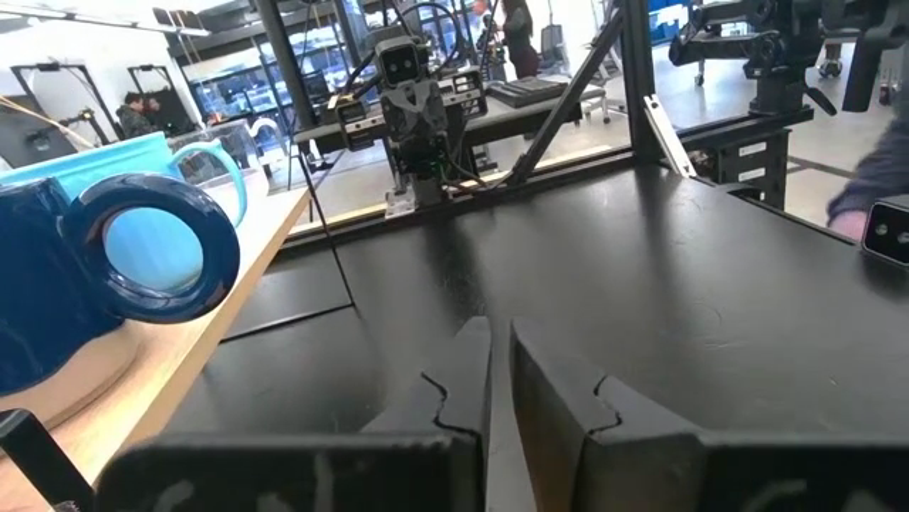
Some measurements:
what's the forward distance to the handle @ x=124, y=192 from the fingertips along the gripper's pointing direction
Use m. Along the gripper's pointing direction, the handle @ x=124, y=192 lies ahead of the fingertips by 0.076 m.
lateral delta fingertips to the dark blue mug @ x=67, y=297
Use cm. Laterally, the dark blue mug @ x=67, y=297 lies away from the gripper tips by 16.1 cm to the left.
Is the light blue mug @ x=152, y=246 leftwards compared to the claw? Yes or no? Yes.
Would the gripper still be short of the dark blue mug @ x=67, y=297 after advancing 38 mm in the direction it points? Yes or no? Yes.
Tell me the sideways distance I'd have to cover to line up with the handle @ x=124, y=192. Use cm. Lining my fingers up with the handle @ x=124, y=192 takes a sideways move of 13.9 cm to the left.
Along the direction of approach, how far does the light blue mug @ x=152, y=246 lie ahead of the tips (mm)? Moving straight along its axis, the tool tip reaches the level of the light blue mug @ x=152, y=246 after 118 mm.
